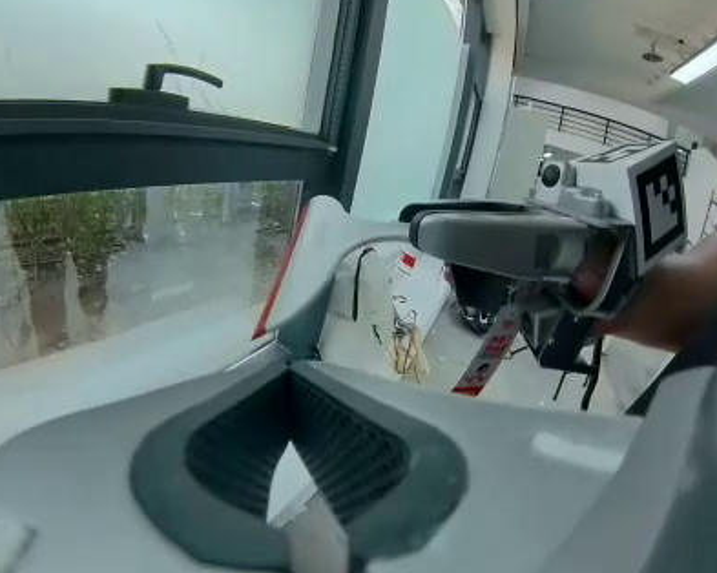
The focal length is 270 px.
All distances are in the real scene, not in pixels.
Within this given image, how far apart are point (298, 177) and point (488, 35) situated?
3207 millimetres

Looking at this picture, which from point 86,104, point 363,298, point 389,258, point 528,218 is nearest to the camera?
point 528,218

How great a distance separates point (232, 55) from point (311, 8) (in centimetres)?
26.3

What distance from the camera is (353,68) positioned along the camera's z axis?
1.679ft

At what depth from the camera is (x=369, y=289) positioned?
910 millimetres

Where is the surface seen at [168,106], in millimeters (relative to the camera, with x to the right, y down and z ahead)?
(-252, -240, 261)

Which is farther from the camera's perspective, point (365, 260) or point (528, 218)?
point (365, 260)

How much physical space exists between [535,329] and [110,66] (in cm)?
52.7

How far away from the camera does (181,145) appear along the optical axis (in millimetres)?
287

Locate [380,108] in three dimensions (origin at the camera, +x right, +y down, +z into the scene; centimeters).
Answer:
(10.5, -62.1, 86.1)

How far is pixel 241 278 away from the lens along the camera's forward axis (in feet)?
2.250

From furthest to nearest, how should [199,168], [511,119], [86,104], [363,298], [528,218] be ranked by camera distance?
[511,119] → [363,298] → [199,168] → [86,104] → [528,218]

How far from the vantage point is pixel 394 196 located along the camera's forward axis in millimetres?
1325

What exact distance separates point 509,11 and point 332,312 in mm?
2928

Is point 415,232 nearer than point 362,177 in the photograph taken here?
Yes

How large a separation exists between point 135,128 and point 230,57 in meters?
0.247

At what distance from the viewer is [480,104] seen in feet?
8.162

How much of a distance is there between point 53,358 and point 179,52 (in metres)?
0.597

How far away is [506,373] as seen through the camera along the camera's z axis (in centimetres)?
188.0

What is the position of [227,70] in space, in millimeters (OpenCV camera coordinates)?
(-211, -367, 338)

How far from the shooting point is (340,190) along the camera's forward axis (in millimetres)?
651

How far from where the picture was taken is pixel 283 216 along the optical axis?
0.721 m

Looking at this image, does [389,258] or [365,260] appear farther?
[389,258]
